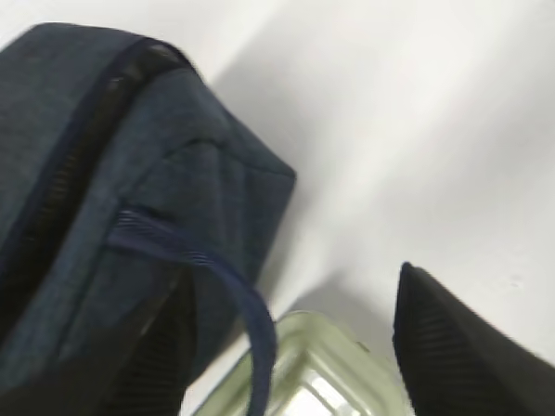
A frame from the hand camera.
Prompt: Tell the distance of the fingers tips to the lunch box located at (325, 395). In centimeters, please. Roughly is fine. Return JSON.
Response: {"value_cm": 19}

